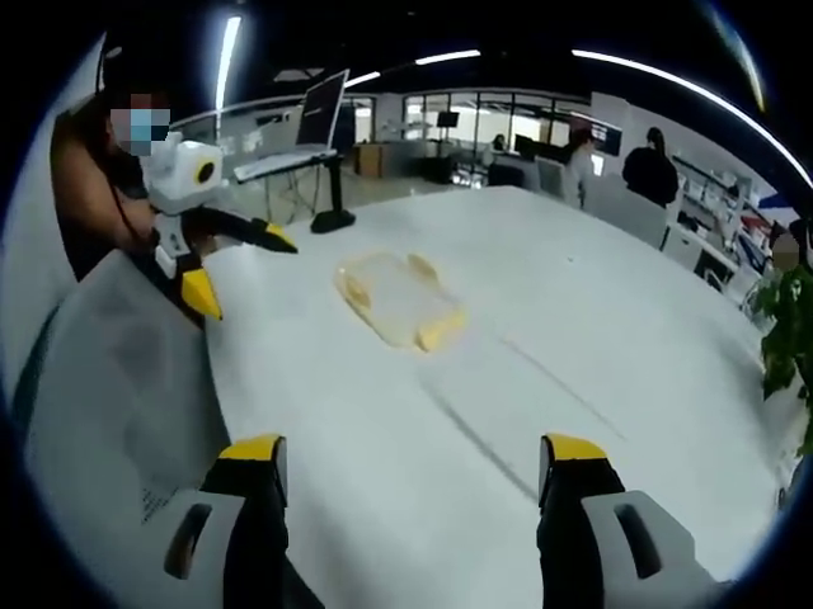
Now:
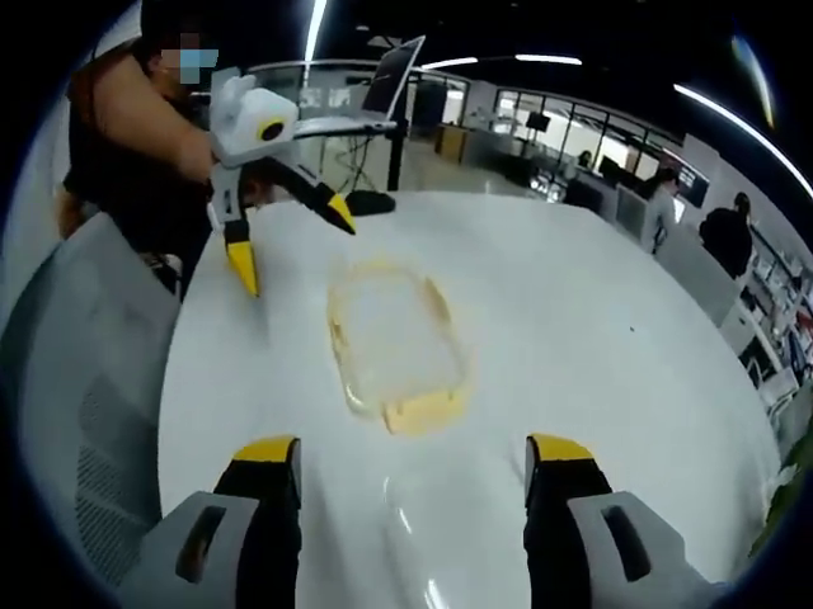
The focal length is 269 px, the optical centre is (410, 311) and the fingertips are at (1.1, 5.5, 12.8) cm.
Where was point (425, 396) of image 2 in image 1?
[442, 322]
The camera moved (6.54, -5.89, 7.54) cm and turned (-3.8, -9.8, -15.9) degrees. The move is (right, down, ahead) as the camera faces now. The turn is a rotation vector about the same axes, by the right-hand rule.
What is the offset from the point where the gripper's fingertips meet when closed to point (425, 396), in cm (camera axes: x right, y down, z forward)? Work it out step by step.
Match in image 1: (442, 322)
Lens distortion: small
Without the rotation = (442, 322) rotated by (3.8, 9.8, 15.9) degrees = (487, 320)
Parallax in y = 320 - 396 = -76 px
Pixels from centre = 320 - 311 = 9 px
Depth = (focal length × move down - pixels from centre × move ahead) / parallax = (269 × (-5.89) - 9 × 7.54) / (-76) = (-1584.41 - 67.86) / (-76) = -1652.27 / (-76) = 21.7 cm
Right of the camera ≈ 1.3 cm
Down from the camera ≈ 7.1 cm
Offset = (right, down, depth) - fingertips = (1.3, 7.1, 21.7) - (1.1, 5.5, 12.8) = (0.2, 1.6, 8.9) cm
Between the fingers? no
